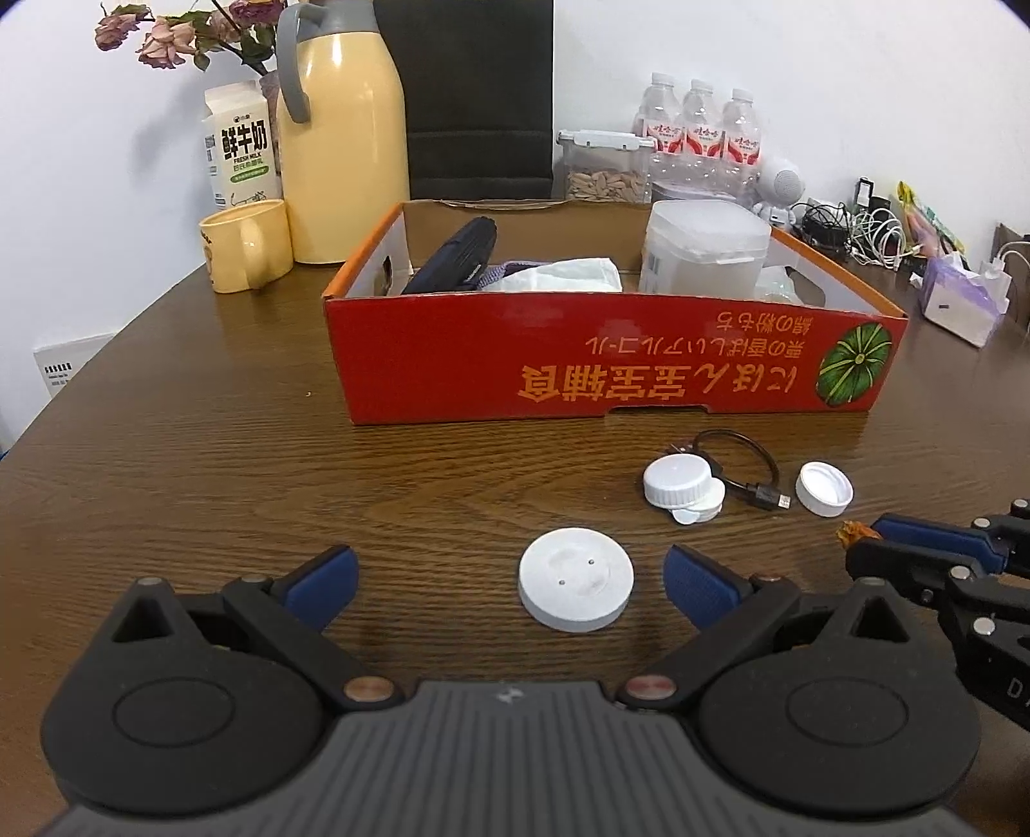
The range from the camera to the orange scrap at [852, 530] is 15 cm.
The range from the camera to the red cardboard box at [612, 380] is 23 cm.
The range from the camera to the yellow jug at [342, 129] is 37 cm.
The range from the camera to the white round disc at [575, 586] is 16 cm.
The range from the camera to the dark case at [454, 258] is 26 cm.
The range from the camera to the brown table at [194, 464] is 22 cm.
